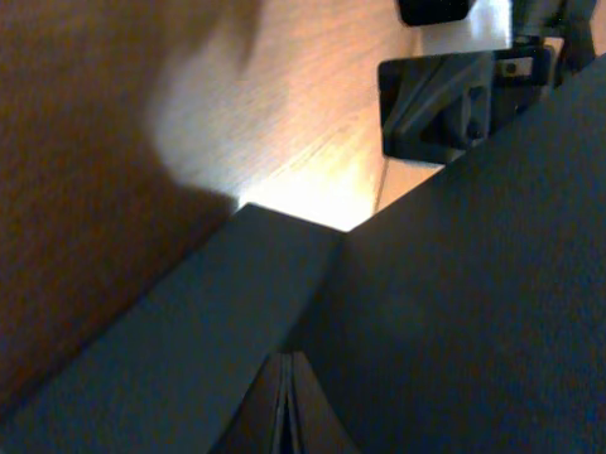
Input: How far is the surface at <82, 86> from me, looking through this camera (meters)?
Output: The depth is 0.151 m.
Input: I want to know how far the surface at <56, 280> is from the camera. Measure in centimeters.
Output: Maybe 16.7 cm.
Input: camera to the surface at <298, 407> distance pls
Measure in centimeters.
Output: The depth is 6.8 cm.
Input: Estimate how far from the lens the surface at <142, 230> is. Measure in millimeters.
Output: Roughly 210 mm.
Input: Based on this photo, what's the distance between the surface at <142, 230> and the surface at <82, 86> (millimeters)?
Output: That's roughly 80 mm.
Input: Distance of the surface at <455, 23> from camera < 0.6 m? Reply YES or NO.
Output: YES
